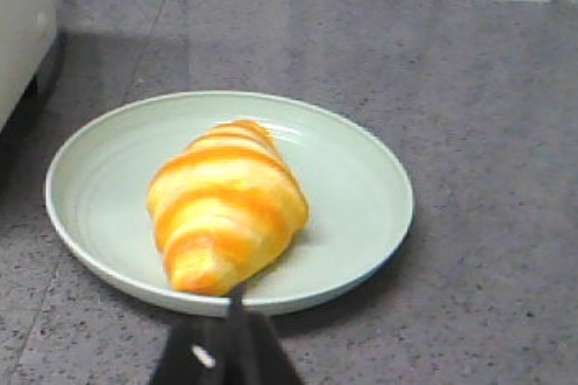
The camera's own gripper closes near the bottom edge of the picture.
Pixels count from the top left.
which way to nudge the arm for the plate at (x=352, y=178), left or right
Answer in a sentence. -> With respect to the fingers, the plate at (x=352, y=178) is located on the right.
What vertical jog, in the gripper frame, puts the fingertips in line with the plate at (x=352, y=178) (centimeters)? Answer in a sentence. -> The up/down move of the end effector in its own frame that lines it up with the plate at (x=352, y=178) is 10.2cm down.
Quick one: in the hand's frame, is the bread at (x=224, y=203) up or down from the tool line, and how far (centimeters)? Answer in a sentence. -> The up/down offset of the bread at (x=224, y=203) from the tool axis, in the gripper's frame, is 8.3cm down.
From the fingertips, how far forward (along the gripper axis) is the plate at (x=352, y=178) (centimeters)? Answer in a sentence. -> In the gripper's forward direction, the gap from the tips to the plate at (x=352, y=178) measures 33.4cm.
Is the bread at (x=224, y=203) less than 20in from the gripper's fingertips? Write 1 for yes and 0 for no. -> 1
